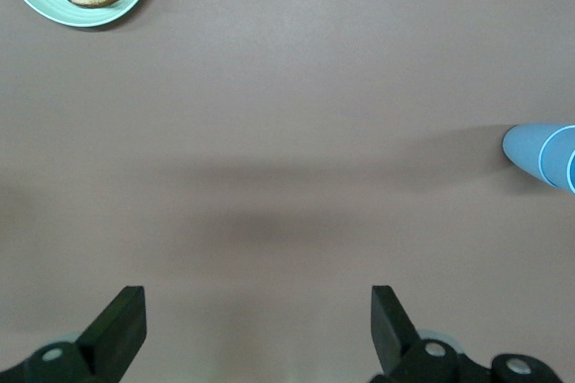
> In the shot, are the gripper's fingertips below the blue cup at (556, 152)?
Yes.
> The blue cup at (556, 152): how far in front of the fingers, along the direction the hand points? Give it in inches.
Projected onto the approach axis, the distance from the fingertips to the blue cup at (556, 152) comes to 10.6 in.
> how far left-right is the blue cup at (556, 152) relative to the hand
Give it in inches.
Centering the tool tip on the blue cup at (556, 152) calls for a sideways translation of 12.5 in right.
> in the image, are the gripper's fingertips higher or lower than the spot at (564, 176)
The gripper's fingertips are lower in the image.
